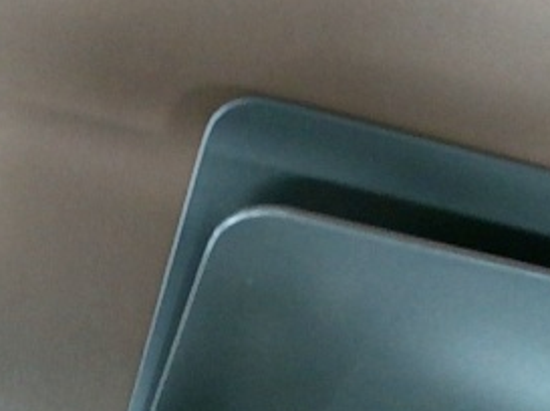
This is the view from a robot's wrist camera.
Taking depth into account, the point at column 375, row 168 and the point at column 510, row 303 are 0.039 m apart.
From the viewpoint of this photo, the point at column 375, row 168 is 0.168 m away.
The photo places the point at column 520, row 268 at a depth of 0.161 m.
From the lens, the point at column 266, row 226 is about 0.153 m away.
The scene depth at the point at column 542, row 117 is 0.172 m.
